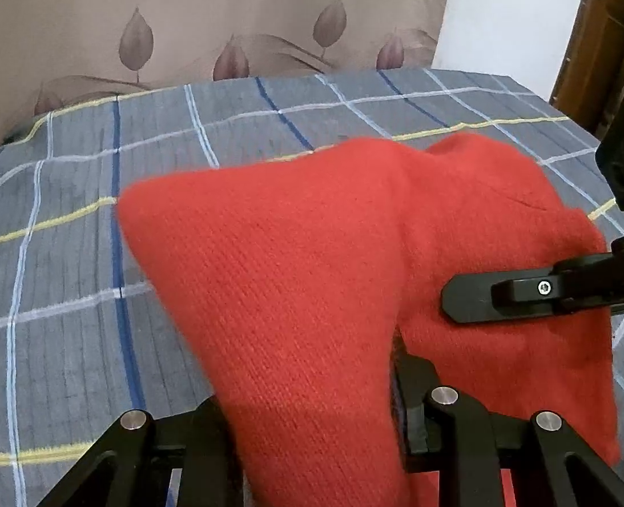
**Question:** I'm trying to figure out if the spot at [491, 205] or the spot at [382, 403] is closer to the camera. Which?
**Answer:** spot at [382, 403]

**Question:** In this image, which is closer: the spot at [76, 153] or the red knit garment located at [315, 294]?
**Answer:** red knit garment located at [315, 294]

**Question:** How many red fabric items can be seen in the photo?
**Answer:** There is one red fabric item.

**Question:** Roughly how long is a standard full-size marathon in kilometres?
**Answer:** About 42 kilometres

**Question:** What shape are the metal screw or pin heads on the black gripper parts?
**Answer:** Round

**Question:** Can you see whether the spot at [268, 250] or the spot at [617, 170] is farther from the camera?
**Answer:** spot at [617, 170]

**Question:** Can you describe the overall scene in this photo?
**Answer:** A red knitted item is being held by black gripper parts above a surface covered in blue-grey cloth with white, yellow and dark blue lines. Behind it is a pale wall decorated with leaf or bud shapes, with something white and some brown wood at the top right.

